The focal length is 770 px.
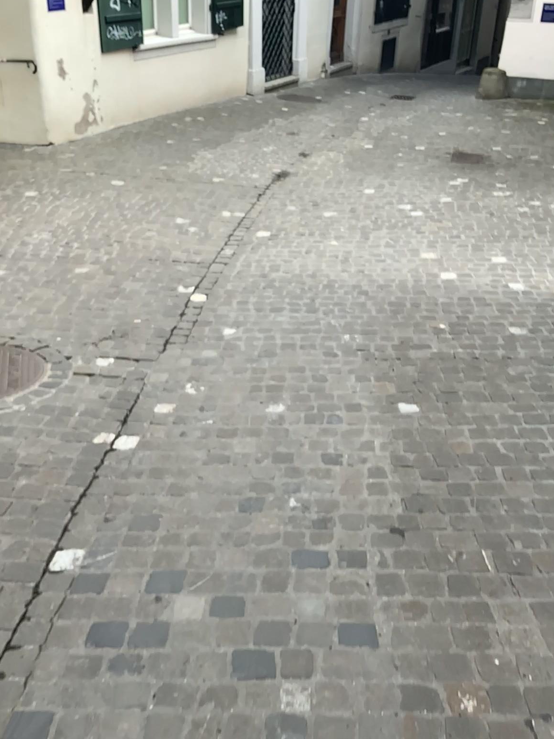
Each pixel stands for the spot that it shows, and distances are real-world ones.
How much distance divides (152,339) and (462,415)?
66.4 inches

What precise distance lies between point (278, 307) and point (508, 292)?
1404 millimetres

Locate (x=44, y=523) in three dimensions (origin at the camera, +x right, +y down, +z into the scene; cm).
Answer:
(-77, 51, 253)

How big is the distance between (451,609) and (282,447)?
42.2 inches

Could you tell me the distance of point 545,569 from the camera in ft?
7.52

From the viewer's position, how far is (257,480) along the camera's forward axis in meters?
2.80

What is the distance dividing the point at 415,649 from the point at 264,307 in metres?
2.76

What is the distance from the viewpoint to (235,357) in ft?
12.7

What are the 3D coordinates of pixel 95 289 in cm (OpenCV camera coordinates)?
(-113, -50, 476)

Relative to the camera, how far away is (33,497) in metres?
2.66

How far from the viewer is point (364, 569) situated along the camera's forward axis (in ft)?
7.56

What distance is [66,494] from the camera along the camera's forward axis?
270 centimetres

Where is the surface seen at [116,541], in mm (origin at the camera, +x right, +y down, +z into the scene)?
(-514, 551, 2459)

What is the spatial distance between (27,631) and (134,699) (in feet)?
1.34

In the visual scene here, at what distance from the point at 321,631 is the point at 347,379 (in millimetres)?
1707

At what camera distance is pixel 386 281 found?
4.87m

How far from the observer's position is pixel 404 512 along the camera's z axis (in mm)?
2588

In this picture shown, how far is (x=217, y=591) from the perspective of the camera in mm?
2224
